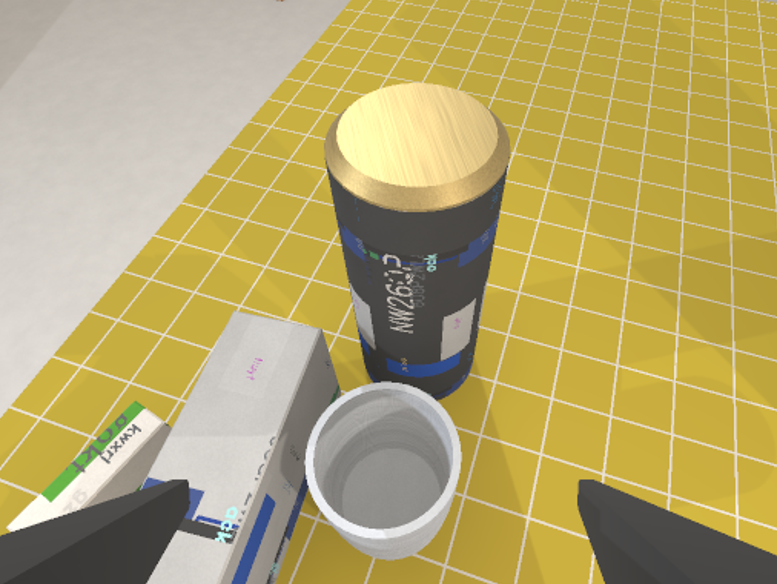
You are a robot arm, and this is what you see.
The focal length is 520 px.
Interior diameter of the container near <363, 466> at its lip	0.04 metres
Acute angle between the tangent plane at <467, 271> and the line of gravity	0 degrees
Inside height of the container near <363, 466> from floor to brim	0.06 metres
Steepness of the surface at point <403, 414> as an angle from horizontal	89 degrees
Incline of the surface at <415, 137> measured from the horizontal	0 degrees
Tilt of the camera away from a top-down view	35 degrees
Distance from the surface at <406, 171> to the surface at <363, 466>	0.14 metres
